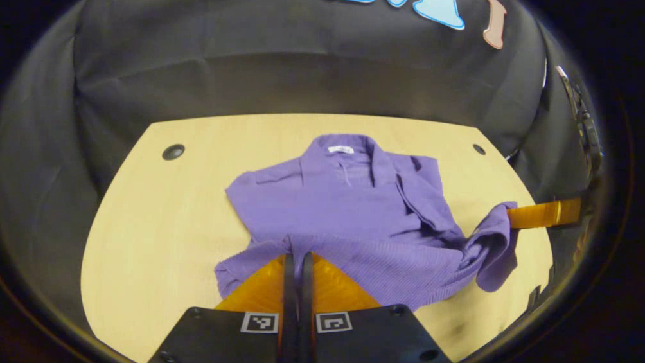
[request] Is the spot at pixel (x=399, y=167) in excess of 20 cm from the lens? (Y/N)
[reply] Y
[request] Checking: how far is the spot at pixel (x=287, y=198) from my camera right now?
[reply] 31.1 cm
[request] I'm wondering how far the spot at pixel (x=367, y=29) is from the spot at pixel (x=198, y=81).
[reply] 44.2 cm
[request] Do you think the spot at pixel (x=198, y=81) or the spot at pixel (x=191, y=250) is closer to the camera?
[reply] the spot at pixel (x=191, y=250)
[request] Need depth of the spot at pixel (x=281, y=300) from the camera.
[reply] 8.5 cm
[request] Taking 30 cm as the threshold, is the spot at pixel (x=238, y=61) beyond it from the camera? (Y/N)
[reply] Y
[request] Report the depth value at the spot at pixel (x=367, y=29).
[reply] 33.3 cm
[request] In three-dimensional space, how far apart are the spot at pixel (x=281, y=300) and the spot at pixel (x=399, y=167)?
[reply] 37.5 cm
